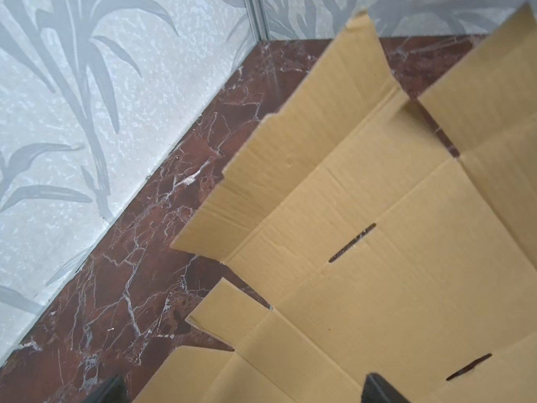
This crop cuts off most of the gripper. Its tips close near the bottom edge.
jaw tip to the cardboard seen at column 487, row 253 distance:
7 inches.
